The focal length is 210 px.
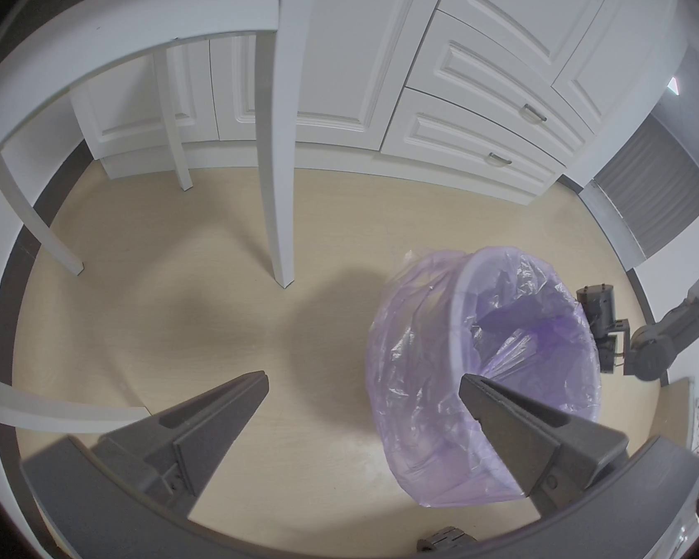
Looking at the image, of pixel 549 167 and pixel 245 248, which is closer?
pixel 245 248

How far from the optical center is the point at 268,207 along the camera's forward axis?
0.219 metres

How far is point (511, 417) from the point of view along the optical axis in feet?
0.170

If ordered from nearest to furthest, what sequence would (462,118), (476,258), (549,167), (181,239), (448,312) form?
1. (448,312)
2. (476,258)
3. (181,239)
4. (462,118)
5. (549,167)

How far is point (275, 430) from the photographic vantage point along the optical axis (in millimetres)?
268

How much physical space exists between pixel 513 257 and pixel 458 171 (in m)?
0.561

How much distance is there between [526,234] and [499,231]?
18.8 centimetres

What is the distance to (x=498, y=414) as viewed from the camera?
5.9 centimetres

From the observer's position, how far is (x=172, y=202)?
0.408m

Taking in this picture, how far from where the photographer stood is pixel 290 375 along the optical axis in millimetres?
311

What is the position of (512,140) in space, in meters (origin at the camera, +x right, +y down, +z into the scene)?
(0.488, -0.419, 0.466)

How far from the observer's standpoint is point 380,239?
0.479 meters

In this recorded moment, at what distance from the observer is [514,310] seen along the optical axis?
21.2 centimetres

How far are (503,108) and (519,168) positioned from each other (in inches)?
11.09

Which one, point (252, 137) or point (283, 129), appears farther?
point (252, 137)

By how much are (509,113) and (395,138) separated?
333 mm

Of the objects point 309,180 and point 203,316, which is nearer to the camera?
point 203,316

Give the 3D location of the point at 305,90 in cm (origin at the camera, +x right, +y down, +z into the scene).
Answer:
(-9.7, -38.8, 34.7)

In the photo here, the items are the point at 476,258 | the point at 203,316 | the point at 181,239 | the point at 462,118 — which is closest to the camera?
the point at 476,258

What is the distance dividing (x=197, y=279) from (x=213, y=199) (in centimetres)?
20.9

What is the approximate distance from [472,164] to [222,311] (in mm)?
762

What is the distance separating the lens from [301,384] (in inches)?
12.14

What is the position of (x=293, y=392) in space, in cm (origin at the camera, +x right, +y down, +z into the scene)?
(-8.6, 17.1, 30.0)
